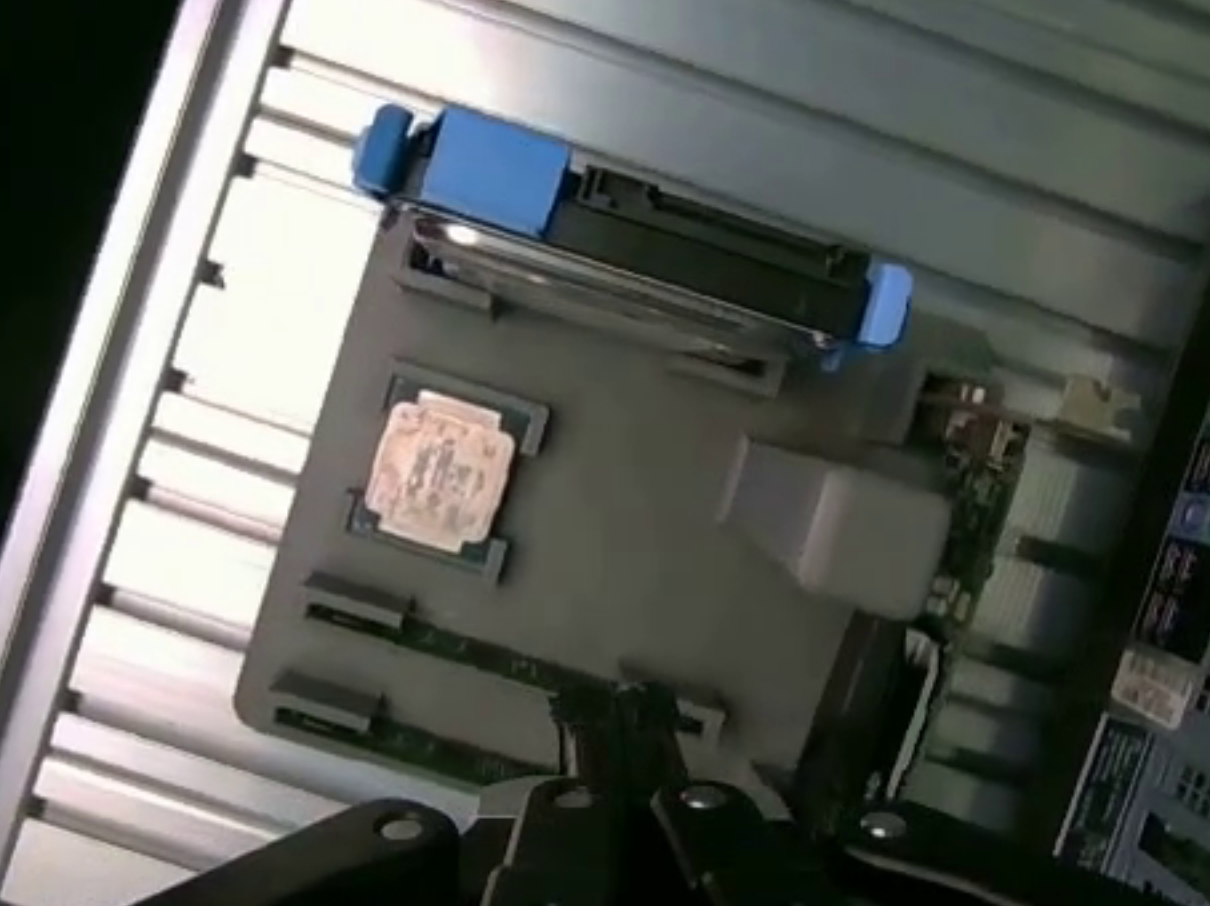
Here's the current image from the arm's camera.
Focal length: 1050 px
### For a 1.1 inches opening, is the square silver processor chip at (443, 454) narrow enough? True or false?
False

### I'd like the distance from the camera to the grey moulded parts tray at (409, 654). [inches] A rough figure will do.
Approximately 14 inches

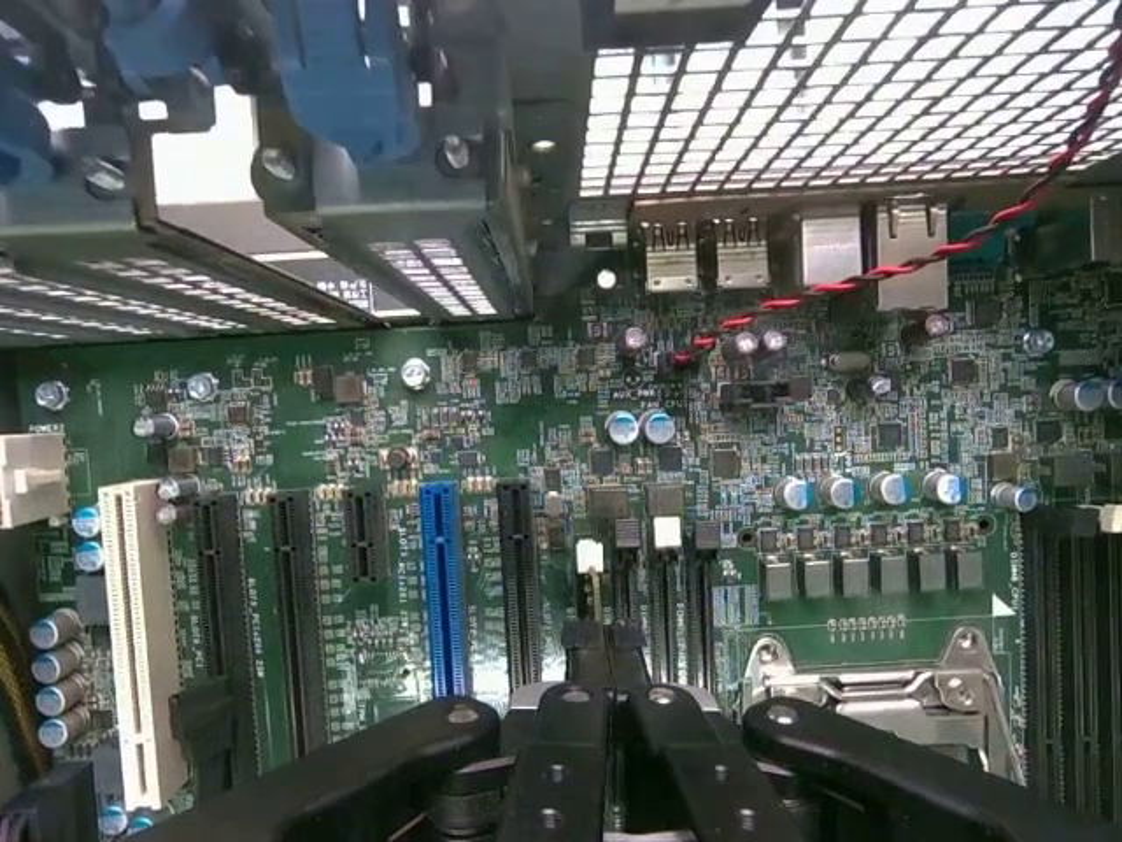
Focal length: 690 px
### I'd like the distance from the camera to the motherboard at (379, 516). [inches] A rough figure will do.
Approximately 7 inches

